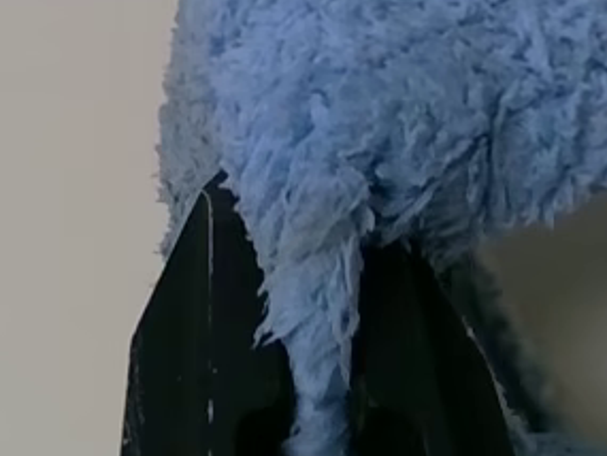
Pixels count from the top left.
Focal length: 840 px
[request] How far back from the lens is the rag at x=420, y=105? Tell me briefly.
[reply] Looks like 0.090 meters.
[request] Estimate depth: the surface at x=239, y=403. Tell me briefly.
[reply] Its depth is about 0.078 meters.
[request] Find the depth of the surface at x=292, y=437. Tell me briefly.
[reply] The camera is 0.083 meters from the surface at x=292, y=437.
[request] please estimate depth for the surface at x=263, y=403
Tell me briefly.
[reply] It's roughly 0.079 meters from the lens.
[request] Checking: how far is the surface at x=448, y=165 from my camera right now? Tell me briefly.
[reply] Somewhere near 0.092 meters.
